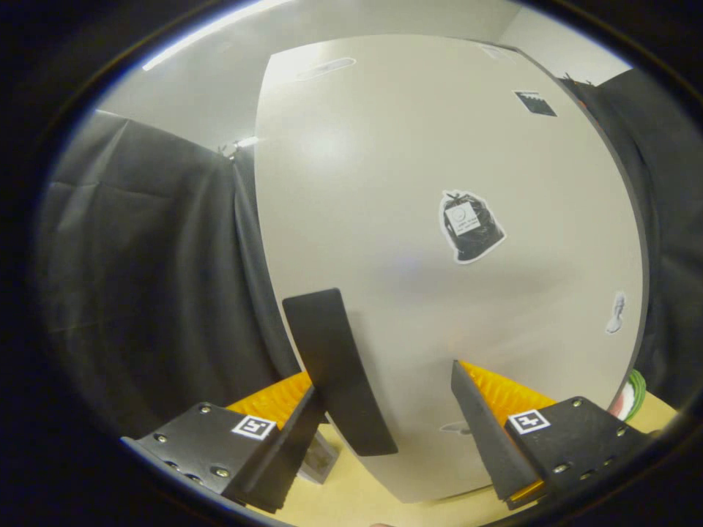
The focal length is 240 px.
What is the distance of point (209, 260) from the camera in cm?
71.3

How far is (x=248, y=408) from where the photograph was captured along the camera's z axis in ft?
0.295

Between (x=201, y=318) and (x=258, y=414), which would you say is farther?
(x=201, y=318)

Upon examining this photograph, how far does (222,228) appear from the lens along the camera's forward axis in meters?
0.789

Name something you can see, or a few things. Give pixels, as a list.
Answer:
- cabinet [431,219]
- small pale packet [320,457]

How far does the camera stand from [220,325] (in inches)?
26.73

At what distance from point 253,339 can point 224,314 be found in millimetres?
148

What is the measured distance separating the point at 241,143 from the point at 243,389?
3.684 feet

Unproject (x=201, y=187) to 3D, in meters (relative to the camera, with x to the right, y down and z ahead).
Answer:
(-0.565, -0.318, 0.710)

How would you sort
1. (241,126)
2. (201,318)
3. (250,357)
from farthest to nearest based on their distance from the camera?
(241,126)
(250,357)
(201,318)

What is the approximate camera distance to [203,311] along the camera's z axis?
63.8 centimetres

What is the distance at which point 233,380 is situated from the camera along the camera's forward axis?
63.3 centimetres

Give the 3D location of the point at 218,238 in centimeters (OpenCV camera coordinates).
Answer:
(-48.0, -10.6, 76.4)

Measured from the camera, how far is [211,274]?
0.708 meters

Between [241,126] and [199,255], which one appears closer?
[199,255]

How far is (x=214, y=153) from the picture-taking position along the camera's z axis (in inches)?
30.41

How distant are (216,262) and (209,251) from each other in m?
0.051

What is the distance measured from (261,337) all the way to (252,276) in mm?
250
